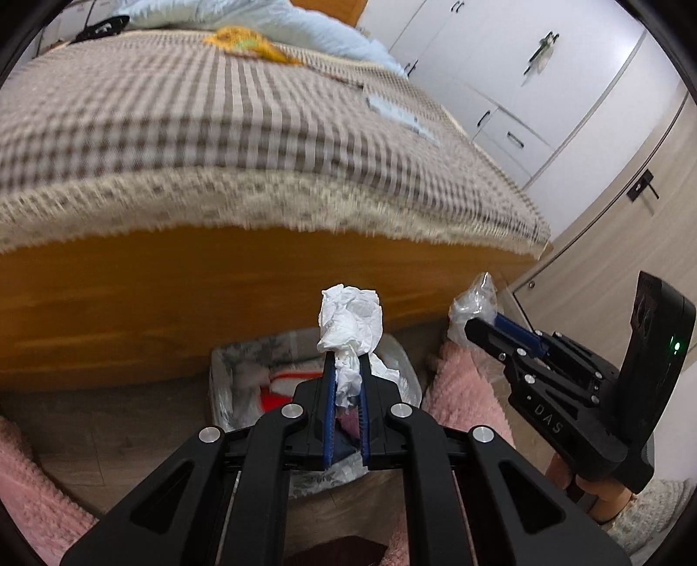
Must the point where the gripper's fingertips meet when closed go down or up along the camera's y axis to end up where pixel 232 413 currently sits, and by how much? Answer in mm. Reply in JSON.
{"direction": "down", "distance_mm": 108}

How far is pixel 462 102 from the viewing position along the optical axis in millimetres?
1204

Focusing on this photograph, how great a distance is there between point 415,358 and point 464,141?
613mm

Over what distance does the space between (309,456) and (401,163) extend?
0.702 ft

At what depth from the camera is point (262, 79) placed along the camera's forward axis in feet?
0.56

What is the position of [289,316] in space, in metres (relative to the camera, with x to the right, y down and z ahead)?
(-0.065, 0.028, 0.312)

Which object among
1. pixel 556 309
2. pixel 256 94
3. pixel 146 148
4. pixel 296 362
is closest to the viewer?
pixel 146 148

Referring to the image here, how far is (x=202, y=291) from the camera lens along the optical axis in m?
0.20

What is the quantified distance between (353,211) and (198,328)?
7.82 inches

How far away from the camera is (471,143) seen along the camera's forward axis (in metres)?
0.69

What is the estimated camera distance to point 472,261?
39.5 cm

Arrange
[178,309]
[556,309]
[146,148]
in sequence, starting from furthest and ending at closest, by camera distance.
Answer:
[556,309] → [178,309] → [146,148]

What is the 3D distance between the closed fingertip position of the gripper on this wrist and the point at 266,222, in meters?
0.10

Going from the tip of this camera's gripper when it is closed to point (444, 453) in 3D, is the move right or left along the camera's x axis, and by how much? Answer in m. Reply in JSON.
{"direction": "right", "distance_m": 0.027}

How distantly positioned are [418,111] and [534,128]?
0.94 metres

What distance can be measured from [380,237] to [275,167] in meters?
0.12

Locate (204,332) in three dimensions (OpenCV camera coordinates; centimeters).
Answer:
(-15.4, 4.4, 26.4)

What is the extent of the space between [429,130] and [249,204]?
411 mm

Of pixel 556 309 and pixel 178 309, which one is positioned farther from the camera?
pixel 556 309

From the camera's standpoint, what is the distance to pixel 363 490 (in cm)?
42.7

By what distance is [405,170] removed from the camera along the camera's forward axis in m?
0.20

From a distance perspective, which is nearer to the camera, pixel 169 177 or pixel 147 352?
pixel 169 177

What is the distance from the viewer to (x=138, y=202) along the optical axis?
0.11 metres

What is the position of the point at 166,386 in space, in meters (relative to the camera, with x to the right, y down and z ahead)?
(-0.319, 0.168, 0.381)

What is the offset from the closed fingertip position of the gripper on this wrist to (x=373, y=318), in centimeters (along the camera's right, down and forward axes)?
(1.5, -2.1, 1.1)

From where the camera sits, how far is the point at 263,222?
16.1 cm

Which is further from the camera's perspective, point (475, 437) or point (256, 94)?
point (256, 94)
